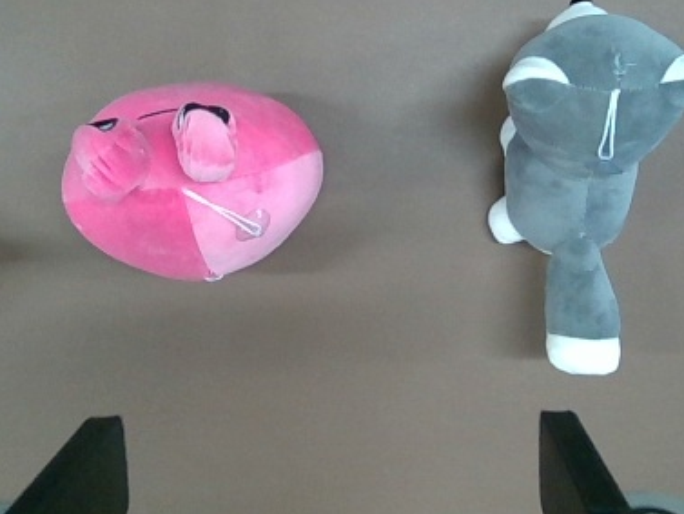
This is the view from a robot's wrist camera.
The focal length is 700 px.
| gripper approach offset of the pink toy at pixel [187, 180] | 29 cm |
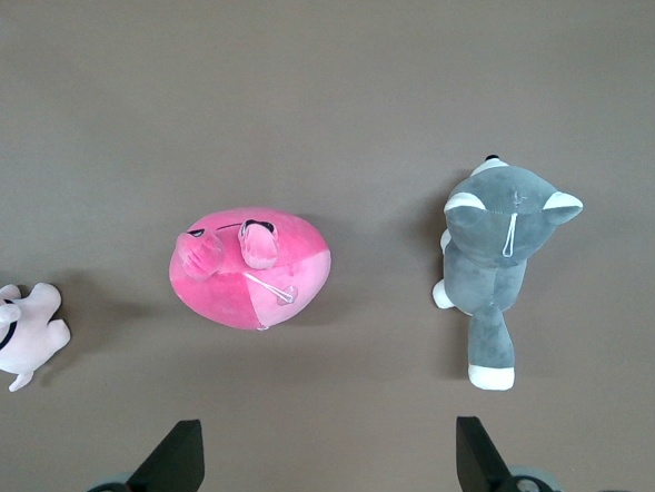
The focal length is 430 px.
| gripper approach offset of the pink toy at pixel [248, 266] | 28 cm |
